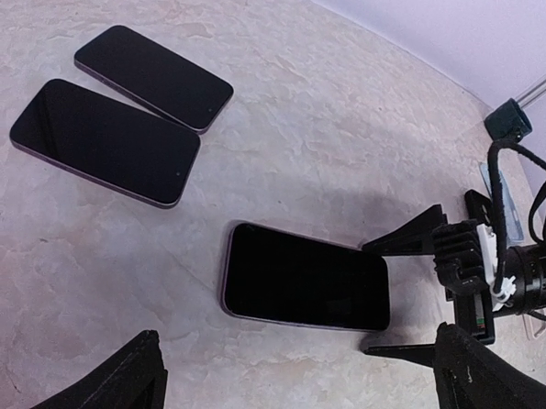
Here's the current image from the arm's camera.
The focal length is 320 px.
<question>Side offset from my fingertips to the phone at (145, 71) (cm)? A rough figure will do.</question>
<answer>left: 13 centimetres</answer>
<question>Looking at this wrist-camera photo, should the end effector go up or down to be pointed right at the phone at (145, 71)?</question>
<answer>up</answer>
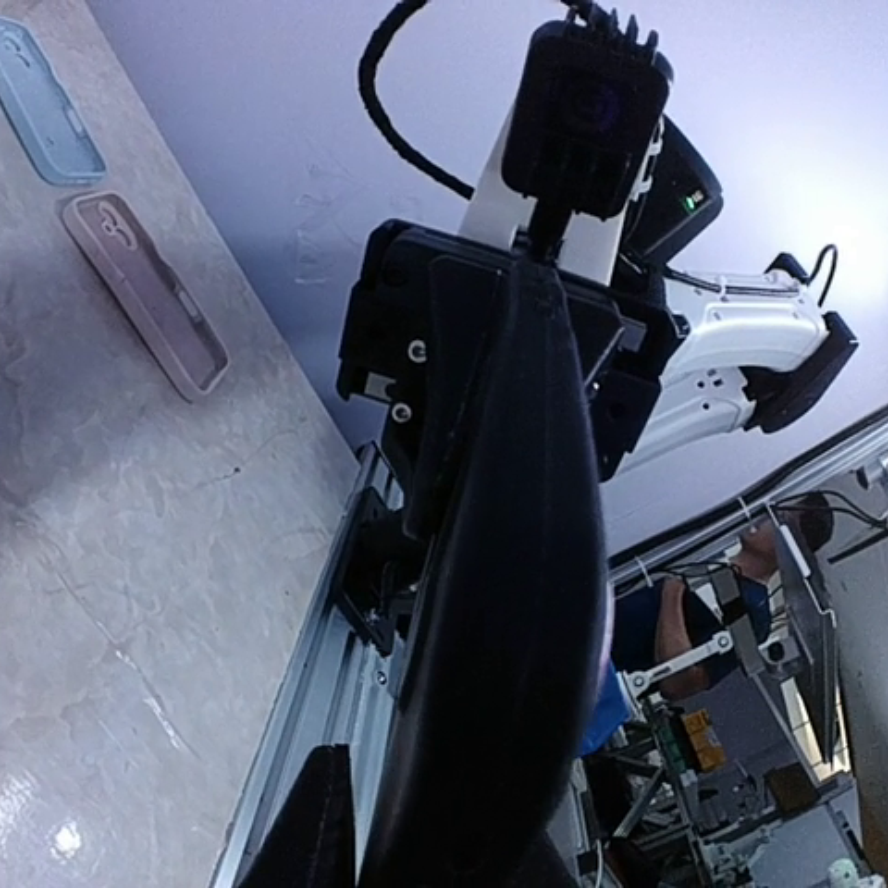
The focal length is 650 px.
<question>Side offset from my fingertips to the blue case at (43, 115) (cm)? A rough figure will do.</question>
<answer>left: 23 centimetres</answer>
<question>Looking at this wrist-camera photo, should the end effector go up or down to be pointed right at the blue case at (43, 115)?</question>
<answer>up</answer>
